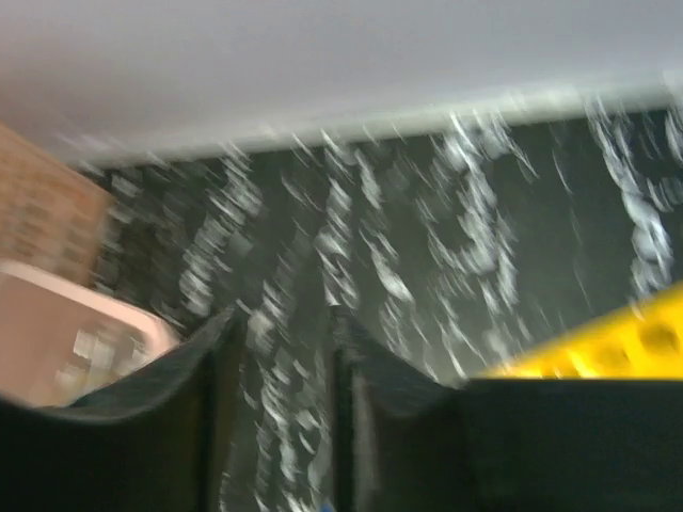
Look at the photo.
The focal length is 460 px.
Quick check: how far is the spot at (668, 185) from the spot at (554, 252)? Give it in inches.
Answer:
about 4.3 inches
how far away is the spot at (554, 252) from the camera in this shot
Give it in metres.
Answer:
about 0.421 metres
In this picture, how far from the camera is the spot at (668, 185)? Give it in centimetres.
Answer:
about 41.6 centimetres
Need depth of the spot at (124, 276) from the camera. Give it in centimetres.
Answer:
about 51.8 centimetres
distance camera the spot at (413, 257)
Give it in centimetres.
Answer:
about 44.8 centimetres
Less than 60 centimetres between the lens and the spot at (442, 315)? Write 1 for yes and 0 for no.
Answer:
1
